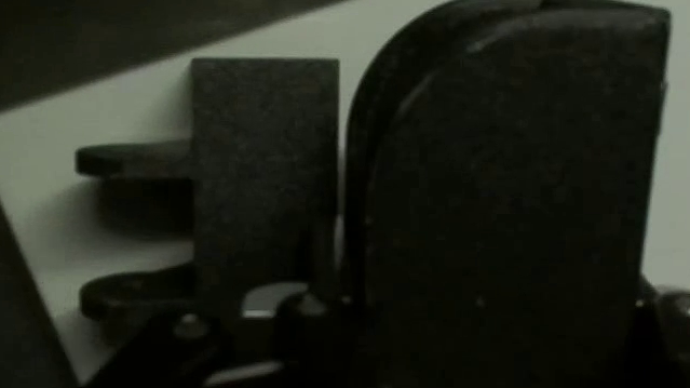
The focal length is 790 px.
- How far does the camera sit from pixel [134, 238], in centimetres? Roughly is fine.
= 20
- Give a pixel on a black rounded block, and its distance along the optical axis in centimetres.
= [512, 144], 12 centimeters
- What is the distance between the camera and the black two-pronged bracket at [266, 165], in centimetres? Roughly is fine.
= 18
